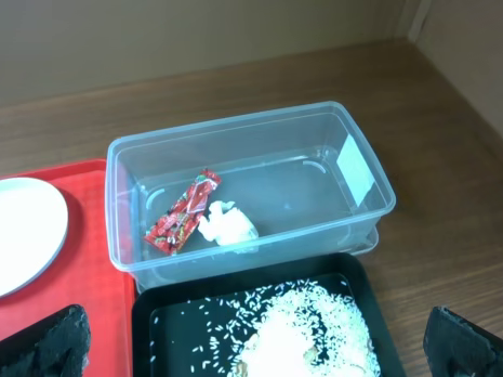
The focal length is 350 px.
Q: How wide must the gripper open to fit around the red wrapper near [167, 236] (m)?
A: 0.043 metres.
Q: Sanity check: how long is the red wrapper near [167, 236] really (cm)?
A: 12.9 centimetres.
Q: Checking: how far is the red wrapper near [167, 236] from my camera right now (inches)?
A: 17.9 inches.
